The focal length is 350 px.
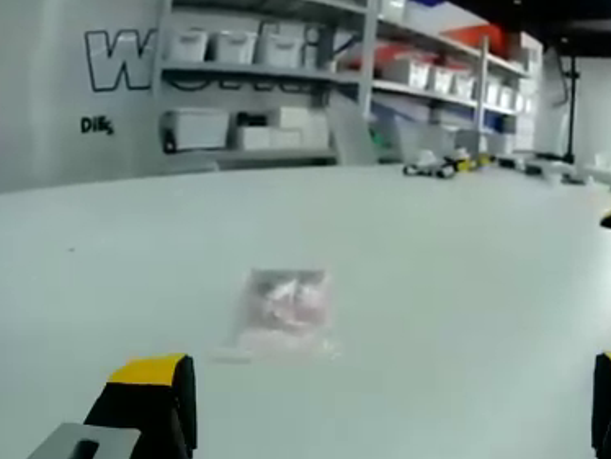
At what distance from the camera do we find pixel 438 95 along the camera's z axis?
9.604ft

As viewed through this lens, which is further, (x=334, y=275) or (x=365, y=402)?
(x=334, y=275)

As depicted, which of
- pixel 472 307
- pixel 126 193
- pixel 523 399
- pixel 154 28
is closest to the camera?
pixel 523 399

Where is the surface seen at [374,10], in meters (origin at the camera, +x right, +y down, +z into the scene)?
(0.455, -1.726, 2.308)

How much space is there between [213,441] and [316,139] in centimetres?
258.2

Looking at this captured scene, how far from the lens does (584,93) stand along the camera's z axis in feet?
12.642

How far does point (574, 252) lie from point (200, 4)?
2.853 m

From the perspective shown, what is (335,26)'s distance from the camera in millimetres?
2812

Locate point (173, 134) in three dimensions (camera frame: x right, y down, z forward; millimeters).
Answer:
(-978, -648, 2314)

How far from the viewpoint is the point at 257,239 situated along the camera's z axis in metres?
0.485

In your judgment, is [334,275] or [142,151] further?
[142,151]

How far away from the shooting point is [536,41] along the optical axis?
3.902m

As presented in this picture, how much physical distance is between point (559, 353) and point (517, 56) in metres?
5.040

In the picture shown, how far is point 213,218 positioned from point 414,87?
2755 millimetres

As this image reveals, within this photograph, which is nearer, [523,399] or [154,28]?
[523,399]

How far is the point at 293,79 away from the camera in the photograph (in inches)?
109.55

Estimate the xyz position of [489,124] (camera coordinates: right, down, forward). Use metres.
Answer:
(2.277, -1.338, 3.788)

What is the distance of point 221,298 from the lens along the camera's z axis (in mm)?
321

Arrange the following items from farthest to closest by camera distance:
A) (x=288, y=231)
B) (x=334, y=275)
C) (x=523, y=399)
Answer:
(x=288, y=231) → (x=334, y=275) → (x=523, y=399)

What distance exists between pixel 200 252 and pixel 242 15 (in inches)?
108.69

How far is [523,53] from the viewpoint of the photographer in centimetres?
361.5

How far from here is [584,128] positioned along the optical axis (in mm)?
3952

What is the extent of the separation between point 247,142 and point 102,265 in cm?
219.9
